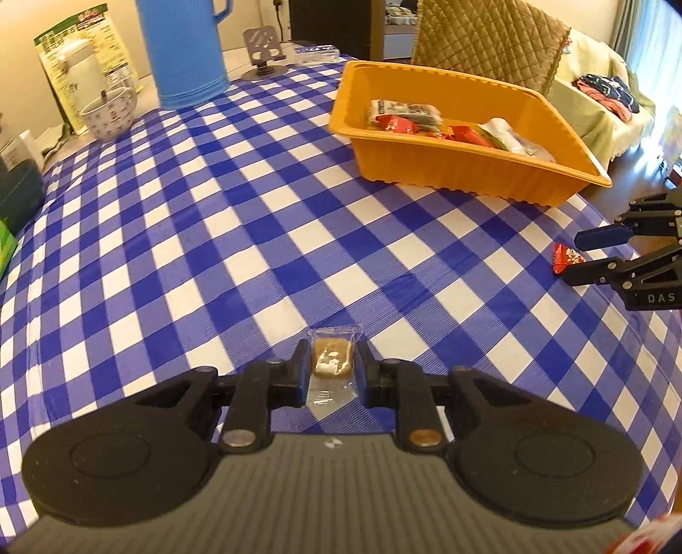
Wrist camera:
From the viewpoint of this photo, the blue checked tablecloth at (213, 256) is twenty-four centimetres away.
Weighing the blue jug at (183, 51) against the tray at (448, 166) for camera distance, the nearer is the tray.
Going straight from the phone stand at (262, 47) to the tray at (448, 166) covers forty-two centimetres.
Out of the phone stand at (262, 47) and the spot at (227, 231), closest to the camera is the spot at (227, 231).
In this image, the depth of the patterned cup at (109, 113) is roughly thirty-five centimetres.
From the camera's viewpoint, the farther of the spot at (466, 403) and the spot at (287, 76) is the spot at (287, 76).
